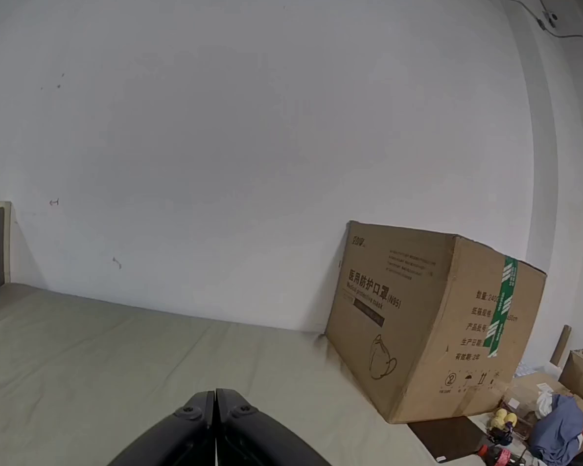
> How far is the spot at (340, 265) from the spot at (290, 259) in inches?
Roughly 8.9 inches in a straight line.
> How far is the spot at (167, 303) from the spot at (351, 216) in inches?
Roughly 33.5 inches in a straight line.
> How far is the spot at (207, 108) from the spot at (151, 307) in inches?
Roughly 33.7 inches in a straight line.
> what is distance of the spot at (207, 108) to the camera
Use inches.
About 39.9 inches from the camera.
